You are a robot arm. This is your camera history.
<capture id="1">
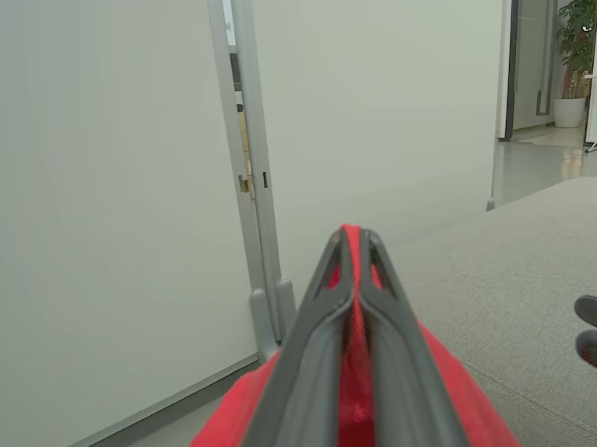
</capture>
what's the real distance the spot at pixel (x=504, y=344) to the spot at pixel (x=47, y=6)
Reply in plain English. 78.9 cm or so.
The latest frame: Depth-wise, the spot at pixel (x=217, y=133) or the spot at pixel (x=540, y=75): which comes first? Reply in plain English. The closer one is the spot at pixel (x=217, y=133).
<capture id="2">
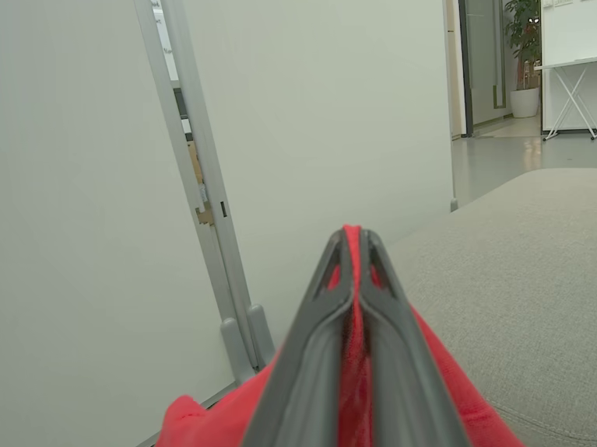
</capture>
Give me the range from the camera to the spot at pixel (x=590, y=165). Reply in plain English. Estimated at 239.7 cm.
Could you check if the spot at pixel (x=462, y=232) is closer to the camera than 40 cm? no
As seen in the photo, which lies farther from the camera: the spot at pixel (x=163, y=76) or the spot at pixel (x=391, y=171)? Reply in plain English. I'd go with the spot at pixel (x=391, y=171).
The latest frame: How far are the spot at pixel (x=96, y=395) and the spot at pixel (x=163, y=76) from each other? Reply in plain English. 61.2 cm or so.
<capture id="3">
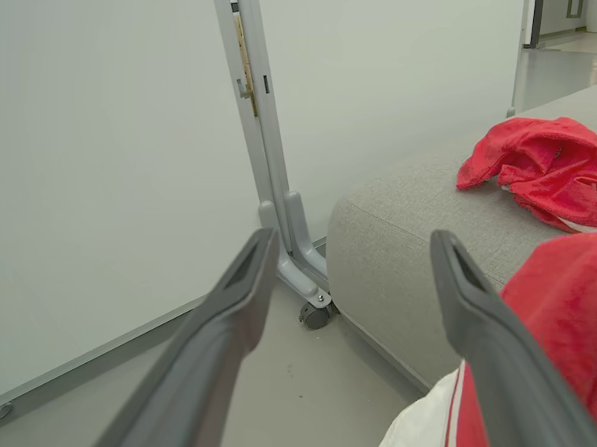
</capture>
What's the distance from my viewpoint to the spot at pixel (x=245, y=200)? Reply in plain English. Around 84.6 cm.
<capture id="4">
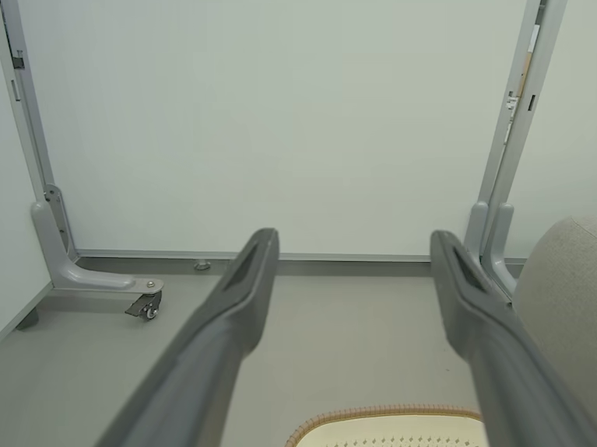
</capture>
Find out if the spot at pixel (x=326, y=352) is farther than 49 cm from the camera yes
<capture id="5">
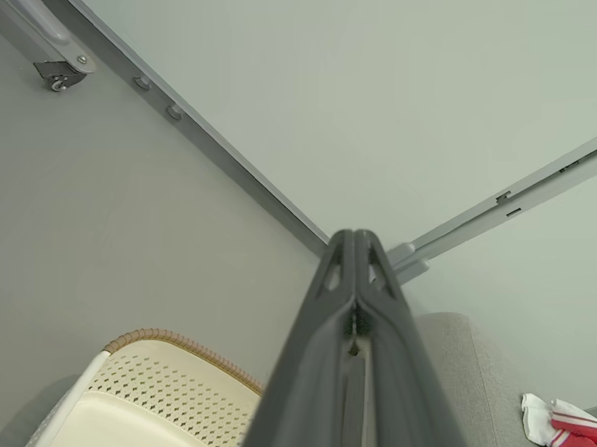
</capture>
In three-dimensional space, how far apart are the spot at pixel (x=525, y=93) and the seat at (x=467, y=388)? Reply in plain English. Best guess: 55.1 cm.
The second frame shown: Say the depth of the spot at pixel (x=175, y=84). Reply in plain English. I'd say 76.9 cm.
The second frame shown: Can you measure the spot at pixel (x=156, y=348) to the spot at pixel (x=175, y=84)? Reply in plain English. ~52.6 cm
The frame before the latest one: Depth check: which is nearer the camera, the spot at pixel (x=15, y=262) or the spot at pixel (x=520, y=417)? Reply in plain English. Closer: the spot at pixel (x=520, y=417)
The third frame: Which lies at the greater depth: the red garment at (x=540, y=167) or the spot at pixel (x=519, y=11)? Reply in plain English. It would be the spot at pixel (x=519, y=11).
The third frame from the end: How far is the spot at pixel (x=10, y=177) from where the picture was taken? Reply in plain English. I'd say 61.3 cm.
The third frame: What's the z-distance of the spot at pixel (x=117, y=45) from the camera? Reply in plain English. About 62.6 cm.
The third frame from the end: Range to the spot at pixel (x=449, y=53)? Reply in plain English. The depth is 102.1 cm.
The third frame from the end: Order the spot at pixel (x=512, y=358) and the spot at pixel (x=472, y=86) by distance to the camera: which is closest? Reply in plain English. The spot at pixel (x=512, y=358) sits closer.
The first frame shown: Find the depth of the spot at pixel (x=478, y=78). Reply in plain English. Looks like 119.5 cm.
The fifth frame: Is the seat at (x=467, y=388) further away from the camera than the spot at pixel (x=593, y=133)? no
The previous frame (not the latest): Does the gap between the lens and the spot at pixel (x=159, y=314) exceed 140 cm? no
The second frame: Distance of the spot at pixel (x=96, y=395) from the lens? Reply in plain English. I'd estimate 74.3 cm.
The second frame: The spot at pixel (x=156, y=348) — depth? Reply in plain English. Close to 80.2 cm.
